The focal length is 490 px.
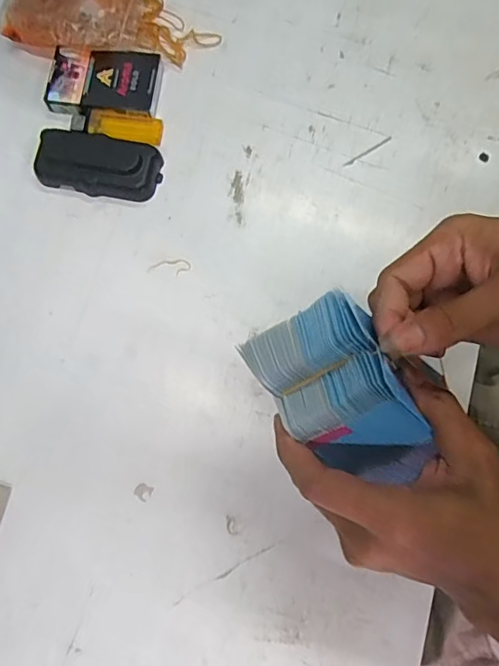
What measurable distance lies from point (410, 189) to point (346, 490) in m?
0.298

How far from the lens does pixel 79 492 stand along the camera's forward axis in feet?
1.249

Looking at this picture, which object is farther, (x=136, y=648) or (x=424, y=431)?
(x=136, y=648)

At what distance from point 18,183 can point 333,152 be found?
0.933 ft

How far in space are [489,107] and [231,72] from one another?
243mm

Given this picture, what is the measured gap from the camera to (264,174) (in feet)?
1.459

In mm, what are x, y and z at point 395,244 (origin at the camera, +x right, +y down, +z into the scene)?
(127, -77, 428)

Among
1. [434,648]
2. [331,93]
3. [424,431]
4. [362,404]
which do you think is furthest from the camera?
[331,93]

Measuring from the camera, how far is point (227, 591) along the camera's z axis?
1.205 ft

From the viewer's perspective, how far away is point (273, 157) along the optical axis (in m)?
0.447

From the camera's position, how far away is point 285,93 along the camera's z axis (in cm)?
46.3

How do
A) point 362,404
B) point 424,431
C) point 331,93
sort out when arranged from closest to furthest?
point 362,404 < point 424,431 < point 331,93

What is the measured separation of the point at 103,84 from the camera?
1.468ft

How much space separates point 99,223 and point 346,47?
288mm

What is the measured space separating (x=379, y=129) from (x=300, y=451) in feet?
1.080

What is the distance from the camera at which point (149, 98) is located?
0.450m

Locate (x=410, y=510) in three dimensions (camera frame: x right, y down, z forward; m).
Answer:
(0.077, 0.085, 0.237)

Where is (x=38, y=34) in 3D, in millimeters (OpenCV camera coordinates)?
(-191, -270, 447)

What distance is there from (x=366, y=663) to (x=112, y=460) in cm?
24.0

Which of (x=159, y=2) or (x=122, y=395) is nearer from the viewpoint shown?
(x=122, y=395)

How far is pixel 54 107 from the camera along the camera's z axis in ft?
1.467

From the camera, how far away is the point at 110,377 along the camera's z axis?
0.403 m

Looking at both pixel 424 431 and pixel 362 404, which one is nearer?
pixel 362 404
